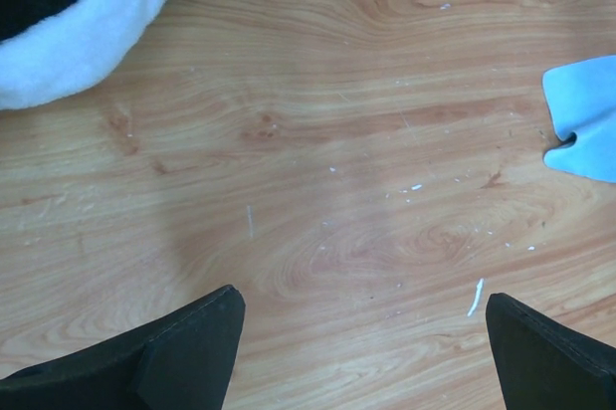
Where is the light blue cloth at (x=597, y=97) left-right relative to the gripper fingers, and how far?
Right by 8.7 inches
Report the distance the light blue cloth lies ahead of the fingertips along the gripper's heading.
~11.6 inches
